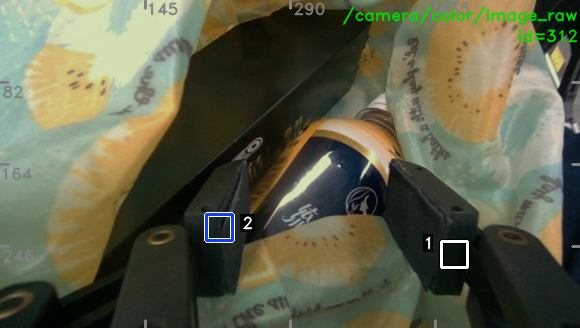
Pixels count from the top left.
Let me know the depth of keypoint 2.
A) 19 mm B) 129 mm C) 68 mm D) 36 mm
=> C
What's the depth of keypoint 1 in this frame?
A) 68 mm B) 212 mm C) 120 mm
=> A
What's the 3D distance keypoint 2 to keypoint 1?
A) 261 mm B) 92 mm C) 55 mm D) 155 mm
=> C
